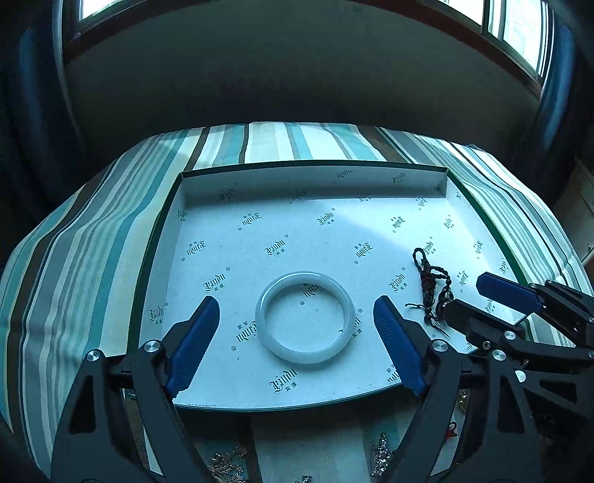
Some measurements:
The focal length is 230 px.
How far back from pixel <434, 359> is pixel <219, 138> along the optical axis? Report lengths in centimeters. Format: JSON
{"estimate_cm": 31.0}
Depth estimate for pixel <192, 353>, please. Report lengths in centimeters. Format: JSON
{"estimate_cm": 7.8}
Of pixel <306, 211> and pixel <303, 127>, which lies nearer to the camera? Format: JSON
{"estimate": "pixel <306, 211>"}
